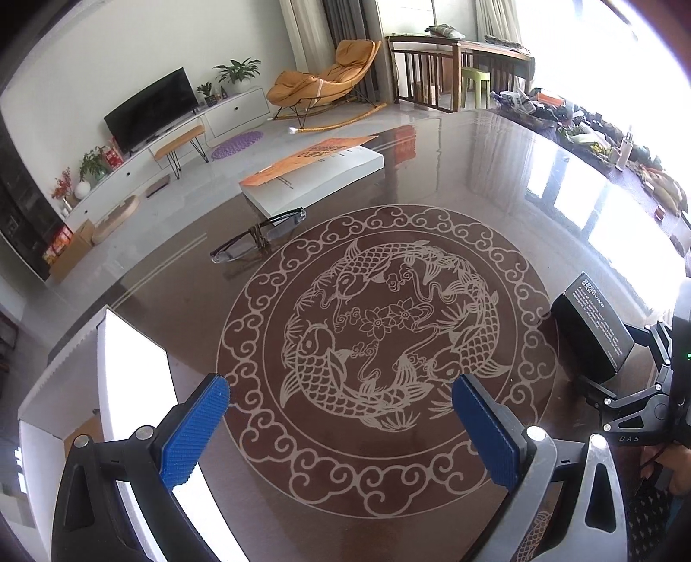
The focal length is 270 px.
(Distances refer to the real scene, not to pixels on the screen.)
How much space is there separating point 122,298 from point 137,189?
2.438 m

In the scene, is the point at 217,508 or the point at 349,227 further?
the point at 349,227

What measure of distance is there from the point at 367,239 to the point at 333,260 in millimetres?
50

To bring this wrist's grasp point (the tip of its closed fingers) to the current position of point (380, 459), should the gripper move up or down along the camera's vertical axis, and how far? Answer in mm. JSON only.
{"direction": "down", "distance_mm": 89}

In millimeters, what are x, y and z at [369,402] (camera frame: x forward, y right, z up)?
(207, 26, -84)

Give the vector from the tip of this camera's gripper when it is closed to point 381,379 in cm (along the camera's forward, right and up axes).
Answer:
(8.5, 3.7, -3.3)

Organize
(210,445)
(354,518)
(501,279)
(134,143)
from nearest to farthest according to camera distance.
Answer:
(354,518), (210,445), (501,279), (134,143)

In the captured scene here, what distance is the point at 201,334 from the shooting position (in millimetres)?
272

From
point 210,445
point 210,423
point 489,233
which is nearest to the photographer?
point 210,423

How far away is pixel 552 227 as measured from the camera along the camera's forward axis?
27.2cm

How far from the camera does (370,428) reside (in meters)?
0.194

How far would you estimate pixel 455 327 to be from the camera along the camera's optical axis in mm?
228

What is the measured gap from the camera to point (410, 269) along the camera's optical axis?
27.2cm

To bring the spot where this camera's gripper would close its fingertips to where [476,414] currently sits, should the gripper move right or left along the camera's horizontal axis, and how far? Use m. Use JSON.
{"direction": "right", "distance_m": 0.052}

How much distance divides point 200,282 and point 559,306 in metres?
0.421

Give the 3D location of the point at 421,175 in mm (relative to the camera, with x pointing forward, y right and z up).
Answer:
(367, 129, 193)

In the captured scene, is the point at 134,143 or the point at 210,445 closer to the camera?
the point at 210,445

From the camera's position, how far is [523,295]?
23.0cm

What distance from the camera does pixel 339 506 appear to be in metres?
0.161

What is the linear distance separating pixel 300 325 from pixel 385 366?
91mm

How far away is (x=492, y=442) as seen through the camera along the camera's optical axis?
6.9cm

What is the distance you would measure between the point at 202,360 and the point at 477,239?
0.341m

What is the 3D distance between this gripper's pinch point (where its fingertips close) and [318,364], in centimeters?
10.6

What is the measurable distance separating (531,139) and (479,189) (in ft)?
1.131

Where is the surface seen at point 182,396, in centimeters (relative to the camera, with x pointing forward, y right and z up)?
(23.3, -16.5, -10.2)

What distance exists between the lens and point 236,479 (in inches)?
7.16

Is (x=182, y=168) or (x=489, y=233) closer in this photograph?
(x=489, y=233)
